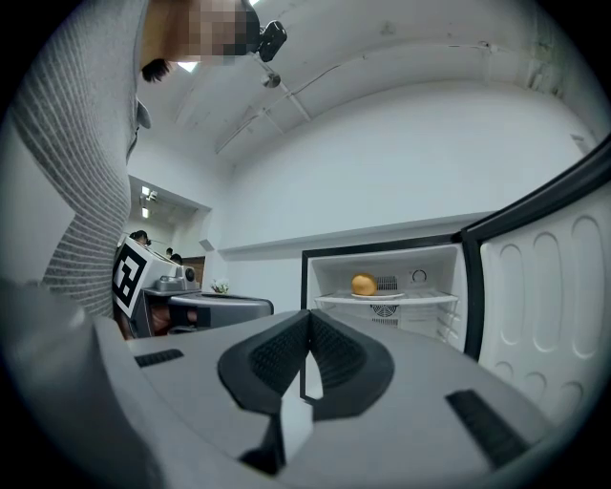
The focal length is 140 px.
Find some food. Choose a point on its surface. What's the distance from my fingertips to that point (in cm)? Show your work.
Where the fingertips would meet: at (297, 308), depth: about 10.7 cm
Food: at (363, 284), depth: about 34.2 cm
Forward = object depth - fingertip depth = 34.2 - 10.7 = 23.5 cm
Right of the fingertips: about 15.0 cm
Down from the fingertips: about 5.6 cm
Total distance = sqrt(forward^2 + right^2 + down^2) = sqrt(23.5^2 + 15.0^2 + 5.6^2) = 28.4 cm
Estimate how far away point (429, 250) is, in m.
0.257
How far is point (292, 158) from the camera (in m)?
1.593
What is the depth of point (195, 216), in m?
2.902
